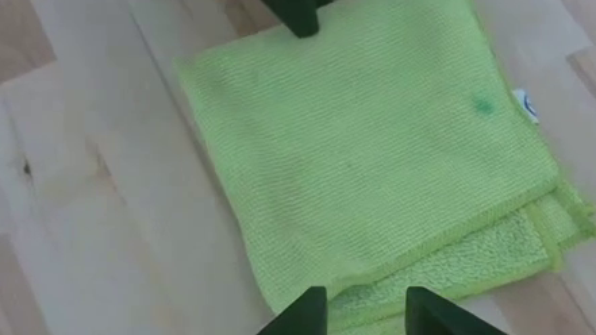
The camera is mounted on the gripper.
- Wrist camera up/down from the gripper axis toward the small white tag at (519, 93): up
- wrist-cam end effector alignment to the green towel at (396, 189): 2.2 cm right; 0.0 cm up
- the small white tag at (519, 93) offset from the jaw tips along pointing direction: 14.3 cm
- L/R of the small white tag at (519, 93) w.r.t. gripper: right
